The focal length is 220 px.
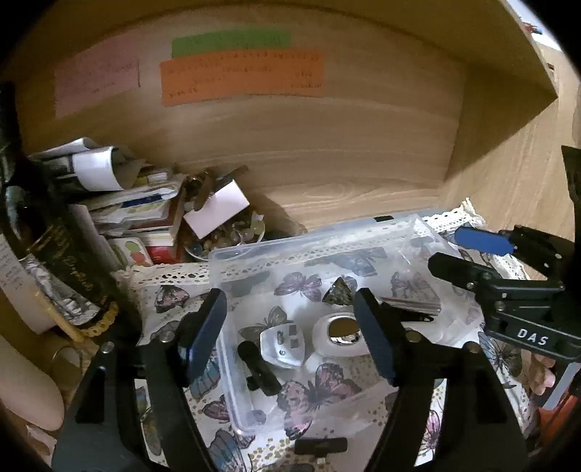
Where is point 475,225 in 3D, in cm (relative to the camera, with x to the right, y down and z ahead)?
(36.6, -1.8, 32.8)

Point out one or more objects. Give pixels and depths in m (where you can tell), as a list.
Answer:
- clear plastic box (327, 240)
- white plug (281, 345): 0.170 m

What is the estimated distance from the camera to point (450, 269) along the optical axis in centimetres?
11.8

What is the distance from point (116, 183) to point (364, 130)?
32.8 centimetres

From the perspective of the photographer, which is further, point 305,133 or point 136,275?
point 305,133

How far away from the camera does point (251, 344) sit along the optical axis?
18.5 centimetres

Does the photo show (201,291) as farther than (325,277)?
No

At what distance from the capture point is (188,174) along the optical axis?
0.892 ft

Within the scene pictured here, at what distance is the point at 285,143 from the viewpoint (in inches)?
11.31

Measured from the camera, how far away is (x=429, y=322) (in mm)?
206

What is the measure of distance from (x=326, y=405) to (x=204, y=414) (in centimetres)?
10.7

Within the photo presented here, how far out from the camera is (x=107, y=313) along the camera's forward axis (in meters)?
0.147

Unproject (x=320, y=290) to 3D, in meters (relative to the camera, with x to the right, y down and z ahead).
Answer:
(0.036, 0.066, 0.257)

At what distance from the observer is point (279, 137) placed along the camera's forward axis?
0.916ft

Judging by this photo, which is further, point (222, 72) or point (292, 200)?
point (292, 200)

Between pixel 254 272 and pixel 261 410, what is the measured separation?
0.517ft

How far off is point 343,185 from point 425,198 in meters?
0.224

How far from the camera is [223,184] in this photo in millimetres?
235
